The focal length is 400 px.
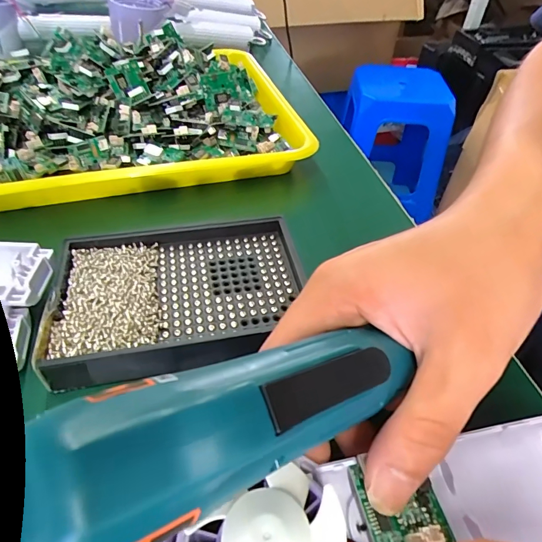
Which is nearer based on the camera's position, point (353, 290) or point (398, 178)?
point (353, 290)

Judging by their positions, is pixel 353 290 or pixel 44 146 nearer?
pixel 353 290

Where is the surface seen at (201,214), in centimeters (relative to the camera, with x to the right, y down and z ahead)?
(-5.5, -4.4, 31.0)

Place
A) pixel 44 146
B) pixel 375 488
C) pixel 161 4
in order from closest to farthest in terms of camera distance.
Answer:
pixel 375 488, pixel 44 146, pixel 161 4

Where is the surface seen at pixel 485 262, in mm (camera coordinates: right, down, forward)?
(78, -3, 143)

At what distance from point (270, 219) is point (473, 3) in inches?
59.38

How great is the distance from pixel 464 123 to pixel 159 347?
131.3cm

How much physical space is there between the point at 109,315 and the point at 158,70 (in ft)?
0.799

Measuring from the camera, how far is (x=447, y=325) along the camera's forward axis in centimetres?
13.9

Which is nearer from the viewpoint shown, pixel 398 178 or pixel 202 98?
pixel 202 98

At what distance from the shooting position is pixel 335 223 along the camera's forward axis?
0.324 m

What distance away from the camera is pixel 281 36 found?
1.212 m

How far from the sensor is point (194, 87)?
34.7 centimetres

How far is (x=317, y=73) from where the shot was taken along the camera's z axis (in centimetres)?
135.6

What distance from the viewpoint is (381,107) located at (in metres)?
1.097

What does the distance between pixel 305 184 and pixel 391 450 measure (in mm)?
243

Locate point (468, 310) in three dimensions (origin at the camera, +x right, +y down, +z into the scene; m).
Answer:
(0.069, 0.014, 0.137)

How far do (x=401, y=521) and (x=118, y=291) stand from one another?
17.1cm

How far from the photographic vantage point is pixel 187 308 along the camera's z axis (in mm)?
218

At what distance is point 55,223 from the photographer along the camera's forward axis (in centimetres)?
28.6

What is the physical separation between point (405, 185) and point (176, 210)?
143.3cm

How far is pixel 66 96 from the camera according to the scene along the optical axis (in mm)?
327

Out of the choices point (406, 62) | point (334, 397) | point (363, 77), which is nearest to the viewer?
point (334, 397)
